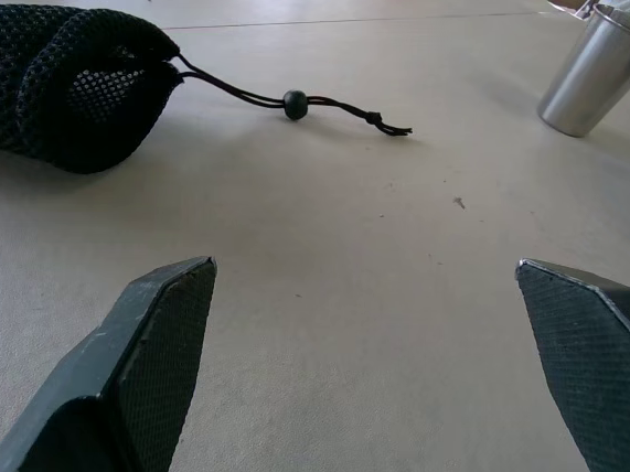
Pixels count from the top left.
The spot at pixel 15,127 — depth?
Around 6.8 inches.

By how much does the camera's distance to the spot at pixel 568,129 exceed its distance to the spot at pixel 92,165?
Around 5.4 inches deeper.

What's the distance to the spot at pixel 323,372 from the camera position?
It's 6.0 inches away.

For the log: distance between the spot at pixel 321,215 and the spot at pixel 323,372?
Best guess: 3.2 inches.

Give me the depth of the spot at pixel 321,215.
8.3 inches, roughly.

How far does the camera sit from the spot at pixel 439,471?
The camera is 5.3 inches from the spot at pixel 439,471.

